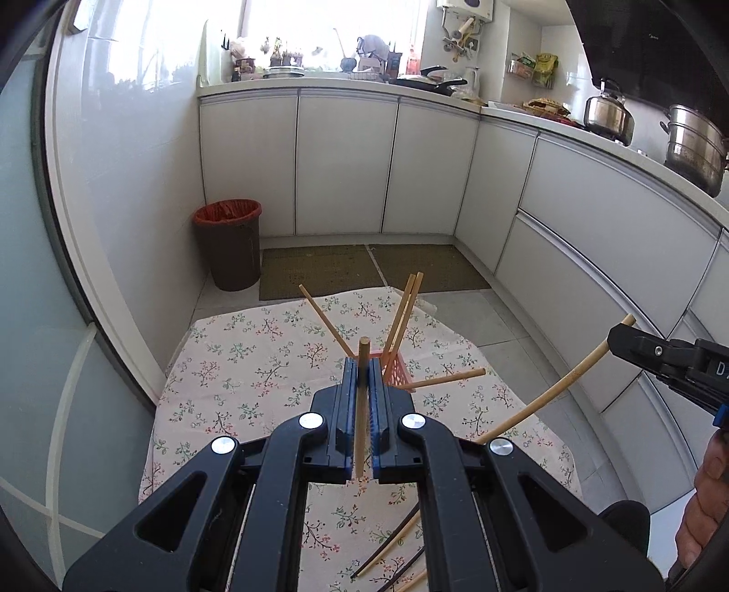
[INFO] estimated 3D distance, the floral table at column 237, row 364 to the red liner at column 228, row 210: 31.3 inches
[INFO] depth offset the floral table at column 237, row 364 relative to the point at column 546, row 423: -8.4 inches
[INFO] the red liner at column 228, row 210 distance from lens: 39.7 inches
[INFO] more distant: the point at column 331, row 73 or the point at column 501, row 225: the point at column 331, row 73
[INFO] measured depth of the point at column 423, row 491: 2.5 inches
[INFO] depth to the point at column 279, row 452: 2.6 inches
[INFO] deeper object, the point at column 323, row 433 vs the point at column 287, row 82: the point at column 287, row 82
